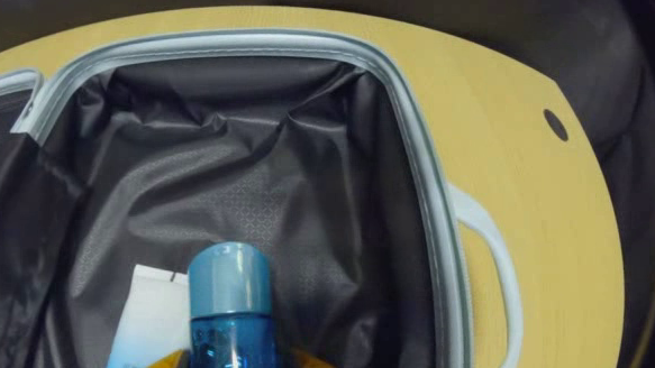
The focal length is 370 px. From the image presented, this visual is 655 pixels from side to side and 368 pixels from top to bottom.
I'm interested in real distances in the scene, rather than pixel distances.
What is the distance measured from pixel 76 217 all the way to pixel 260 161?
0.138 metres

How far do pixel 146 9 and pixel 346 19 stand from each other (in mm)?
278

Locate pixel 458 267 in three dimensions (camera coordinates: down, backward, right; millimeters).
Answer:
(40, -157, 61)

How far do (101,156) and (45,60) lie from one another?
249 mm

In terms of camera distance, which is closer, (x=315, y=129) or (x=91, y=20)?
(x=315, y=129)

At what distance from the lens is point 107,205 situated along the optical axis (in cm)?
22.2

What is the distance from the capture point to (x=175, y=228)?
22.0 centimetres

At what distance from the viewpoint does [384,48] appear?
1.331 ft

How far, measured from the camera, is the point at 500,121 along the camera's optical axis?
367 mm

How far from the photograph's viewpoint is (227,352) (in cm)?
11.2

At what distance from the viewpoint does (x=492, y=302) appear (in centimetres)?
25.0

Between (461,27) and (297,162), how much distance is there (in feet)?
1.462

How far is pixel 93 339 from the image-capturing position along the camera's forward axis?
174 millimetres

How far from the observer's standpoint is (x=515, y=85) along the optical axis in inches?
16.59

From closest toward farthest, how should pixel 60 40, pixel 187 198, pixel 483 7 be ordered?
pixel 187 198 → pixel 60 40 → pixel 483 7

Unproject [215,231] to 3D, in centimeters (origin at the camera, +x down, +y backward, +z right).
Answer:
(3.3, -22.2, -7.0)

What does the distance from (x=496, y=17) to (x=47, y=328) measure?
0.715 m

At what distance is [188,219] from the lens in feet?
0.738

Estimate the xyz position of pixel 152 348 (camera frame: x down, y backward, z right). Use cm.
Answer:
(10.6, -17.2, -9.6)

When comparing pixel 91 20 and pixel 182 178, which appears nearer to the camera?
pixel 182 178

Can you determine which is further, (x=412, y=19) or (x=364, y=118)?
(x=412, y=19)

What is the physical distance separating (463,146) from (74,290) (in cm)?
34.4

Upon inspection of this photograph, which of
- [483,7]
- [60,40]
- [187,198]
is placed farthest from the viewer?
[483,7]
